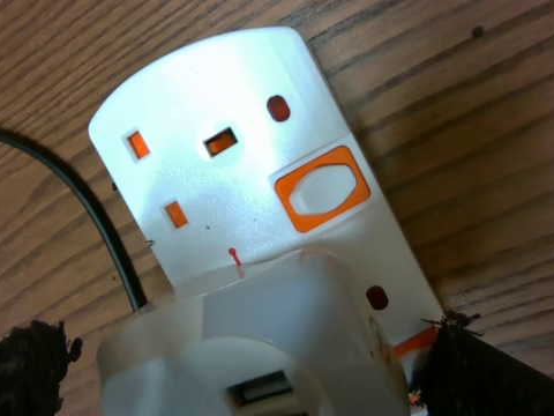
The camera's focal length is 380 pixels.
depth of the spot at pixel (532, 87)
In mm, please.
103
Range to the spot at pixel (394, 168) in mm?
114
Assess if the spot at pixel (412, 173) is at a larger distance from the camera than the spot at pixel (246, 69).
yes
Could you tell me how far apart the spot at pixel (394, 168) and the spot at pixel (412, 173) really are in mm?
5
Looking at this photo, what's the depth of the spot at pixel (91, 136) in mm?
103
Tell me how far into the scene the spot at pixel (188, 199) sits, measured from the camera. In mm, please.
101
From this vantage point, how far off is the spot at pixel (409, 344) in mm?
102
